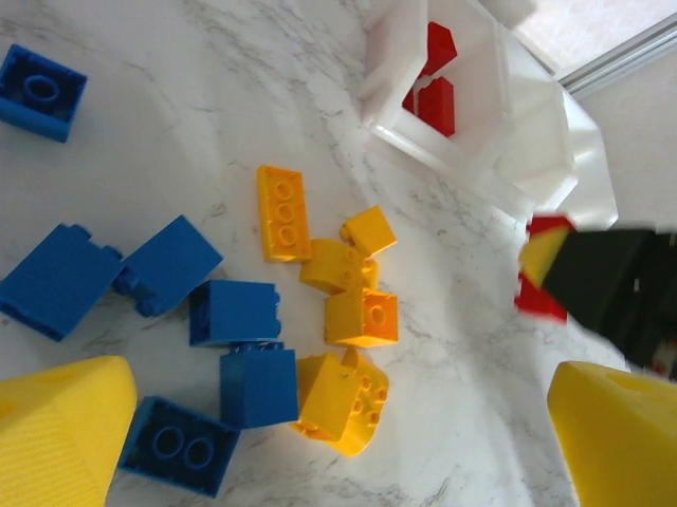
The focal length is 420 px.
Input: With view-space z negative in front of the camera, would the yellow lego located at (x=286, y=235) or the red lego located at (x=436, y=97) have a z of smaller magnitude? Answer the yellow lego located at (x=286, y=235) or the red lego located at (x=436, y=97).
Output: The yellow lego.
Input: Suppose a depth-based mist overlay is applied to the picture. Which of the yellow lego located at (x=286, y=235) or the red lego located at (x=436, y=97) would be hidden less by the mist?
Output: The yellow lego.
Input: Would pushing the red lego located at (x=436, y=97) toward the gripper mean moving it leftward in the camera's view?
Output: Yes.
Input: Suppose someone exchanges the positions of the red lego located at (x=436, y=97) and the yellow lego located at (x=286, y=235); where would the red lego located at (x=436, y=97) sit relative to the yellow lego located at (x=286, y=235) in the photo, right or left?
Output: Left.
